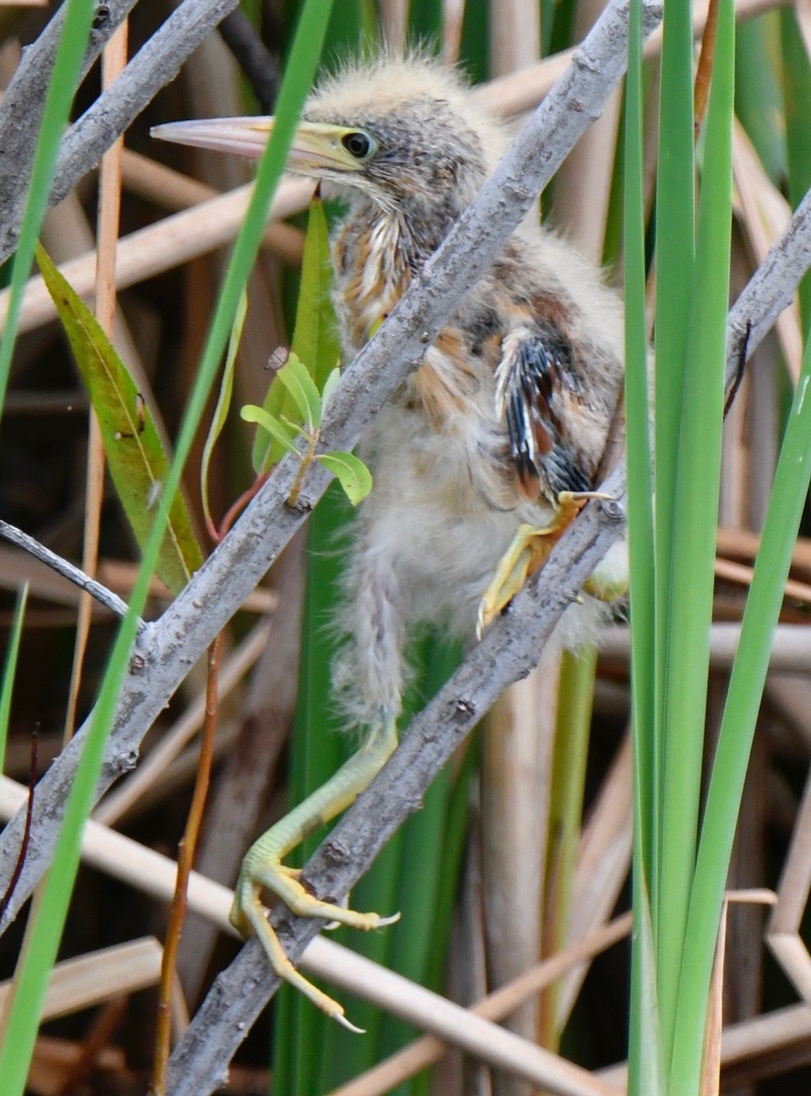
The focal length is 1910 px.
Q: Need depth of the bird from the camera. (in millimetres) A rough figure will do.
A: 345
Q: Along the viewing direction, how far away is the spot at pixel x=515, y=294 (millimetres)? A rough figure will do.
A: 341
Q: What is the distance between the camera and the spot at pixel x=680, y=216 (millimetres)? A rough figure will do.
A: 240
